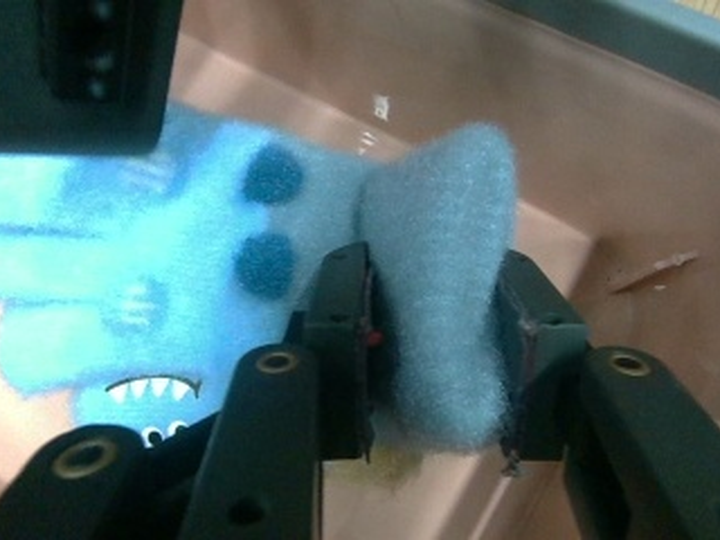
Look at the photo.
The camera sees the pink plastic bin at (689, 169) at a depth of 101 millimetres.
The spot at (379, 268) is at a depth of 92 millimetres.
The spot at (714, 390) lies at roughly 97 millimetres from the camera.
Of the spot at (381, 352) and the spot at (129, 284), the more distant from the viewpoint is the spot at (129, 284).
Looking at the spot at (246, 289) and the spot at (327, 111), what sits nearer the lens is the spot at (246, 289).
